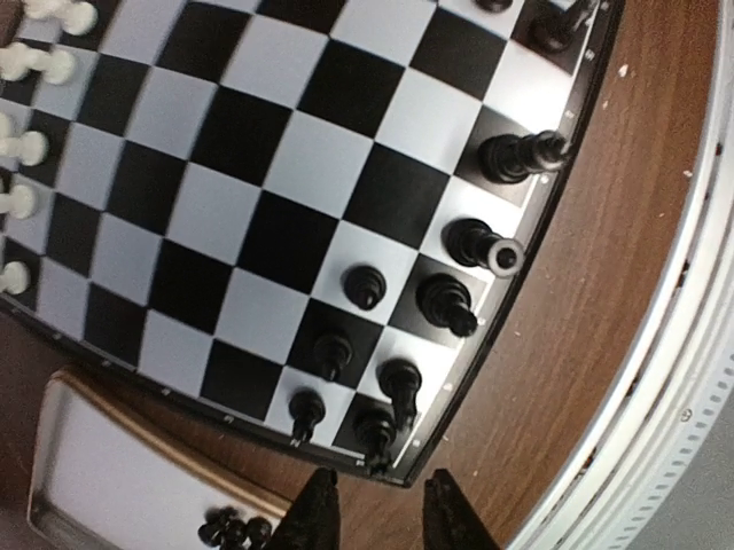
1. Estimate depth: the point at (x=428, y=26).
The point at (x=428, y=26) lies at roughly 12.4 centimeters from the camera.
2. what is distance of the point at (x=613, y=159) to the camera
From where the picture was taken, the point at (x=613, y=159) is about 15.7 centimeters away.
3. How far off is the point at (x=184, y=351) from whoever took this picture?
The point at (x=184, y=351) appears at a camera distance of 14.8 centimeters.
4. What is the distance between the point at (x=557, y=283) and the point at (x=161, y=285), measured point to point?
The Euclidean distance from the point at (x=557, y=283) to the point at (x=161, y=285) measures 17.6 centimeters.
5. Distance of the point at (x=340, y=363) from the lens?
The depth of the point at (x=340, y=363) is 14.2 centimeters.
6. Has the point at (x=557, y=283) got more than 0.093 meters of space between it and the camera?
yep
